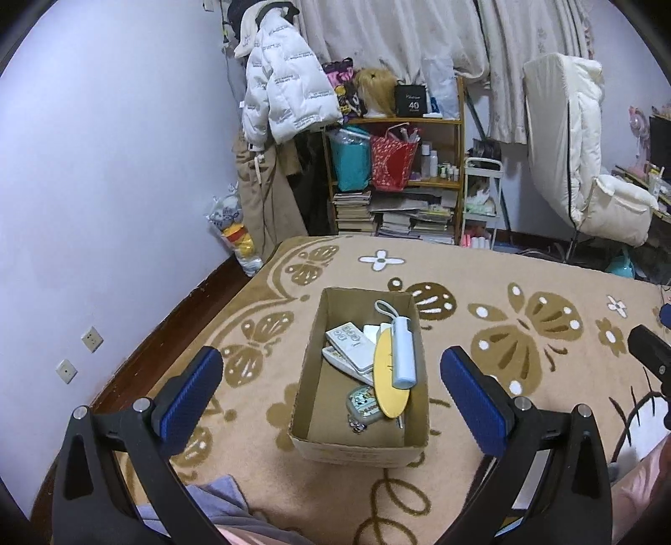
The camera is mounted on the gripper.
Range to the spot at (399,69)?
approximately 959 millimetres

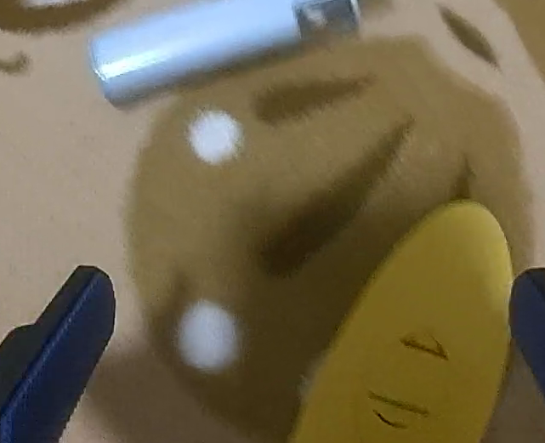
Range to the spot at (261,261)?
approximately 177 millimetres

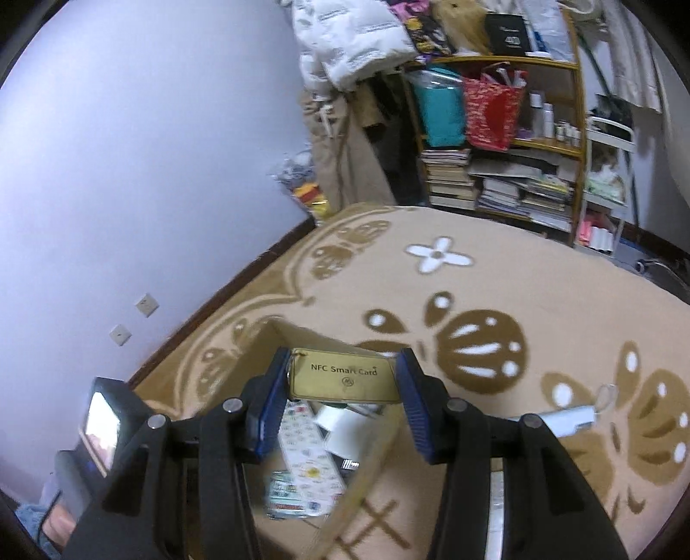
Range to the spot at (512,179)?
approximately 814 millimetres

